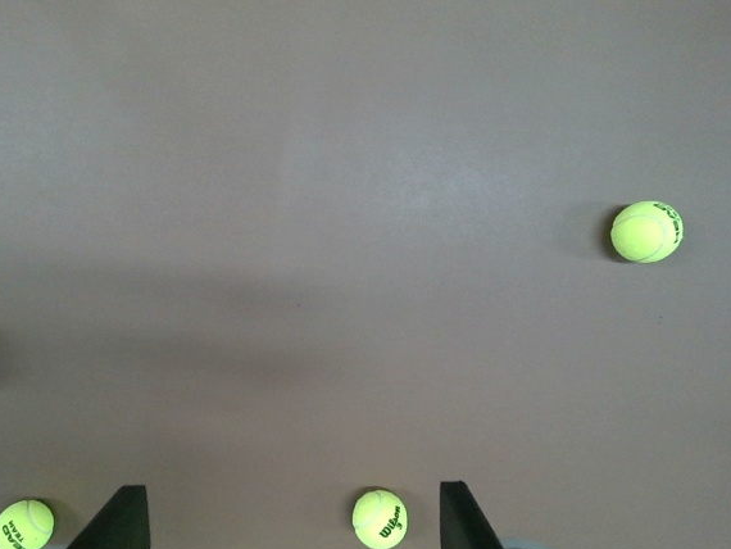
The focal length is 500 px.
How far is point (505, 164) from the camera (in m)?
0.567
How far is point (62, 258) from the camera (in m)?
0.611
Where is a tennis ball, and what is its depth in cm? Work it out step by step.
Pixel: (648, 231)
Edge pixels: (646, 202), (646, 262)
Size in the image = 262 − 202 = 60 px
Real size ≈ 6.4 cm
Distance = focal length × real size / size in the image = 500 × 6.4 / 60 = 53.3 cm
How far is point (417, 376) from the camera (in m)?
0.615
